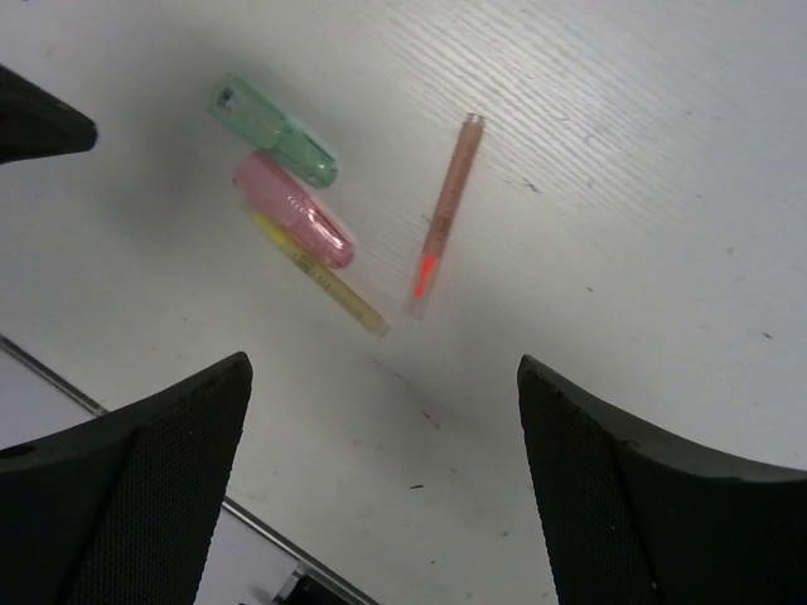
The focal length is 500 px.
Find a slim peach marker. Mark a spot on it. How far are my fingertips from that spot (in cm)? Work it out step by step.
Where the fingertips would meet: at (382, 365), depth ≈ 14.9 cm
Slim peach marker: at (472, 131), depth ≈ 26.7 cm
Ahead = object depth − fingertip depth = 26.7 − 14.9 = 11.8 cm
Right of the fingertips ≈ 4.3 cm
Down from the fingertips ≈ -11.3 cm
Total distance = √(ahead² + right² + down²) = √(11.8² + 4.3² + (-11.3)²) = 16.9 cm
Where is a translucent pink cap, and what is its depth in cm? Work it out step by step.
Location: (267, 185)
Edges: (240, 163), (349, 262)
Apparent size = √((349 − 240)² + (262 − 163)²) = 147 px
True size ≈ 9.0 cm
Distance = focal length × true size / apparent size = 500 × 9.0 / 147 = 30.6 cm
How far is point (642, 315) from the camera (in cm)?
27.7
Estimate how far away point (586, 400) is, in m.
0.109
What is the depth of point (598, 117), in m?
0.260
